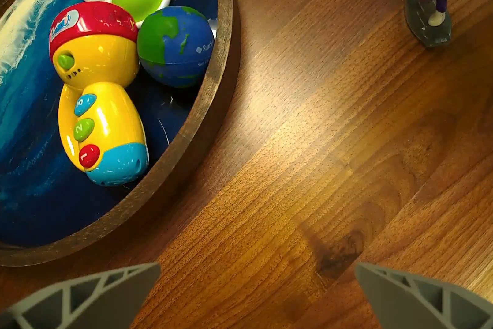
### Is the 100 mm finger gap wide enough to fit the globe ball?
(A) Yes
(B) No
A

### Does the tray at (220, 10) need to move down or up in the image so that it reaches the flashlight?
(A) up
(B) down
B

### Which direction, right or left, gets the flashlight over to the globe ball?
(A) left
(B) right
B

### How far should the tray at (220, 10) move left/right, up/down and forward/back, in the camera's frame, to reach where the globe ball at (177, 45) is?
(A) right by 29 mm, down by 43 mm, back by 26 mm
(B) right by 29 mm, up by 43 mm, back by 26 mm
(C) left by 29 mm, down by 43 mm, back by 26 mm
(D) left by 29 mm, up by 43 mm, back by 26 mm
C

